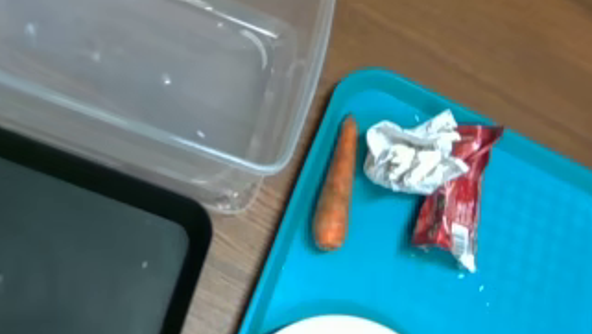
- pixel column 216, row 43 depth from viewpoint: 0.521 metres
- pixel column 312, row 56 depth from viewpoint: 0.437 metres
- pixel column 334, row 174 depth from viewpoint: 0.499 metres
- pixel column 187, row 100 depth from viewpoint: 0.495 metres
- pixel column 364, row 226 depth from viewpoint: 0.512 metres
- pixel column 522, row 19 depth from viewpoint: 0.657 metres
